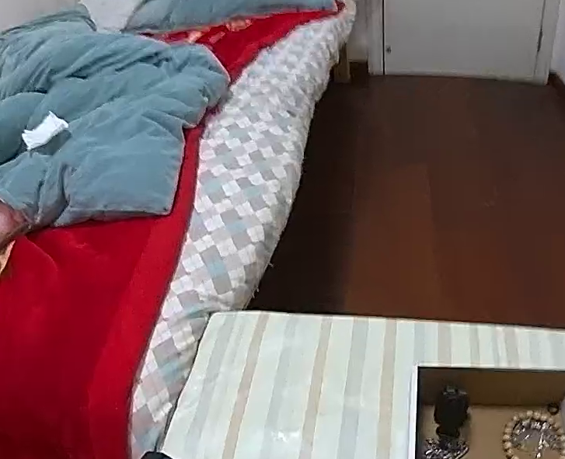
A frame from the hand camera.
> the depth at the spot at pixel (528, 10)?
Somewhere near 1.93 m.
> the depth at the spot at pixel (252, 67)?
Somewhere near 1.23 m.
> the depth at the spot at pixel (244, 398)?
Somewhere near 0.51 m.
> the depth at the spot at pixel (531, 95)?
Somewhere near 2.04 m.
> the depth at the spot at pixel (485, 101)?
Somewhere near 2.00 m.
